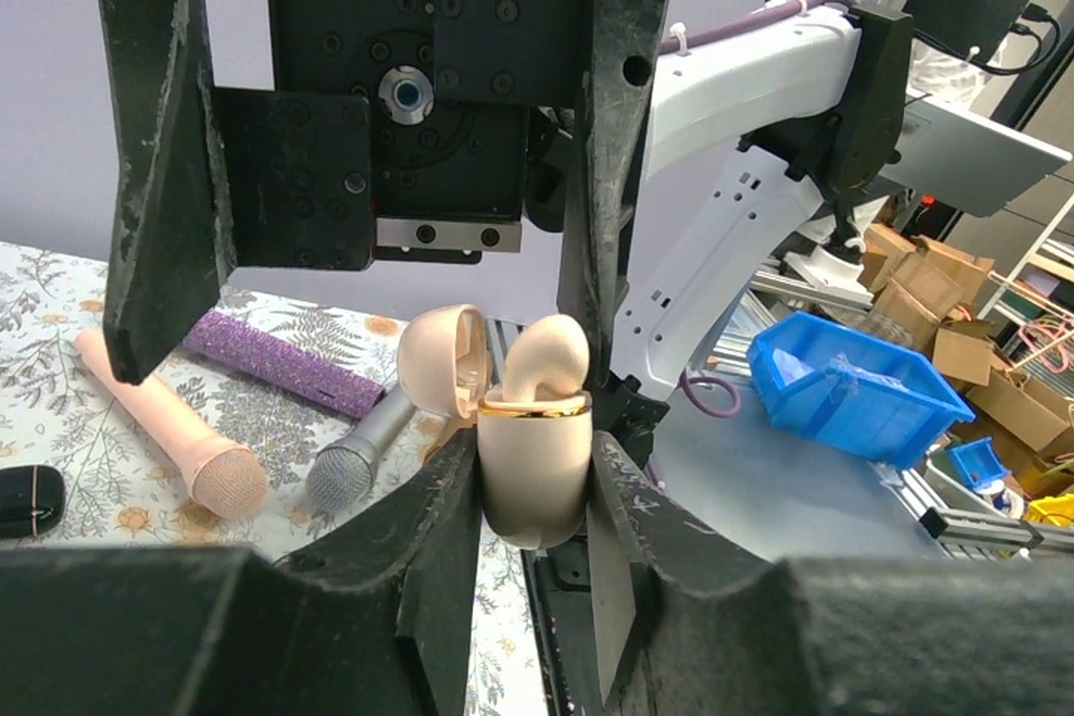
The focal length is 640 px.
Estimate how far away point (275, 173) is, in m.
0.18
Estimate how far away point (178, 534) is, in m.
0.43
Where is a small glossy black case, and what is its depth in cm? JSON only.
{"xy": [18, 500], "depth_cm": 39.5}
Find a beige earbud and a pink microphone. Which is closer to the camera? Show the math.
Beige earbud: pixel (548, 357), depth: about 12.3 cm
Pink microphone: pixel (161, 425), depth: about 47.1 cm
Comparison: 12.3 < 47.1
Answer: beige earbud
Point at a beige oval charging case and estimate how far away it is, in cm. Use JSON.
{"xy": [533, 484], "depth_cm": 11.8}
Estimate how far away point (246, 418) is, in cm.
54.7
